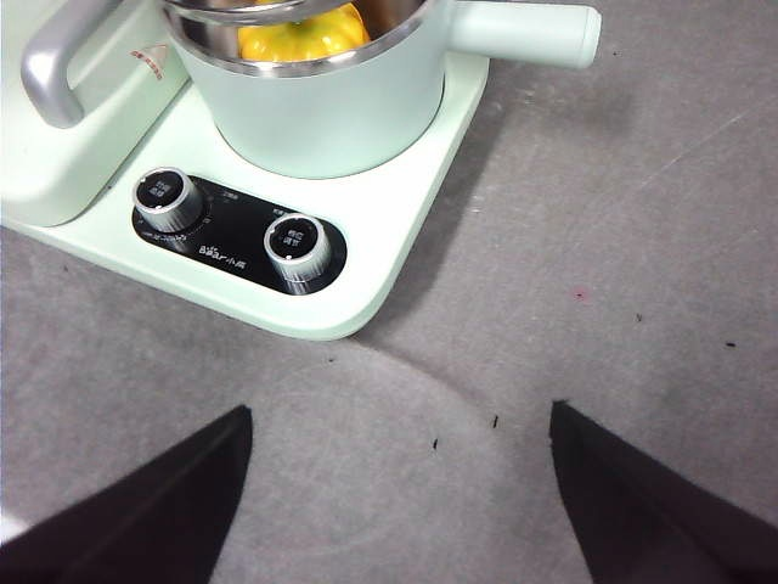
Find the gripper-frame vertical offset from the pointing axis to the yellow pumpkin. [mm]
Up by 97mm.

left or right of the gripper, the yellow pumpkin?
Left.

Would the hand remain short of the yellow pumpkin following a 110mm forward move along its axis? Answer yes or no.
Yes.

